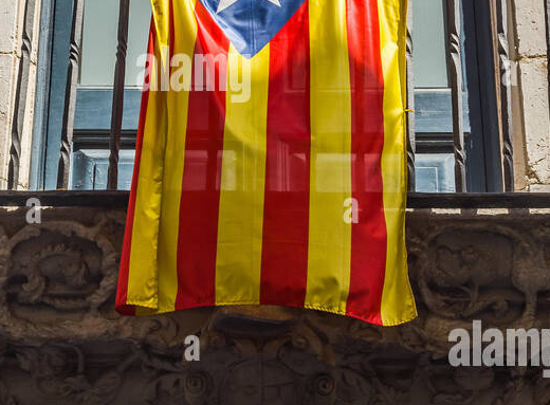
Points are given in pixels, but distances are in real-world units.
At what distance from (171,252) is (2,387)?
2.21 ft

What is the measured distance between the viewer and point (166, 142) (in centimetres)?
435

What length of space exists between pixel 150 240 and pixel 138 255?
5 centimetres

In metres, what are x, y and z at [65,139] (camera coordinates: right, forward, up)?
(-0.58, 4.38, 0.18)

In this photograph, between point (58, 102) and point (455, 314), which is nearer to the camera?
point (455, 314)

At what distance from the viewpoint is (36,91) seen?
519 centimetres

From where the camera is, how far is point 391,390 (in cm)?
452

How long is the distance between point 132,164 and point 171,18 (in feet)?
2.86

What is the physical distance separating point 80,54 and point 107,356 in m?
1.21

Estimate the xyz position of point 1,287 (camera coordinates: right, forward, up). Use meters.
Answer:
(-0.75, 4.34, -0.23)

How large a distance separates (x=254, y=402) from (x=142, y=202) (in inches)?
26.4

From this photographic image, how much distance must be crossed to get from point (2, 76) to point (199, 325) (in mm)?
1187

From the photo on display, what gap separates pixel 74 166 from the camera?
5.14 meters

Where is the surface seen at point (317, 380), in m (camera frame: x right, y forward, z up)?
(0.12, 4.49, -0.50)

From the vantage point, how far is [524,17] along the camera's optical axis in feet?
17.0

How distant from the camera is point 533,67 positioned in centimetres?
513

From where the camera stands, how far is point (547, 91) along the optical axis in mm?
5094

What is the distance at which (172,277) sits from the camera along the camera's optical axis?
4241 mm

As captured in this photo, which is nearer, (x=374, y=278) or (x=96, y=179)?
(x=374, y=278)

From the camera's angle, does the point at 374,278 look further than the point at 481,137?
No

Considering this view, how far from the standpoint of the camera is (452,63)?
450 centimetres
